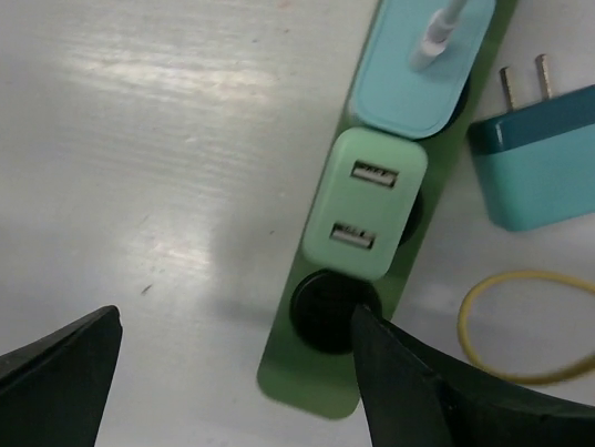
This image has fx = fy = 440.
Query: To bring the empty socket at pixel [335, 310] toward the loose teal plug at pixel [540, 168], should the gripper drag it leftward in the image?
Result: no
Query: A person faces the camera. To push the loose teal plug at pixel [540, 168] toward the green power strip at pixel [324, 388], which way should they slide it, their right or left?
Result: right
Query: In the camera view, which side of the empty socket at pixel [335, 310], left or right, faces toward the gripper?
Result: left
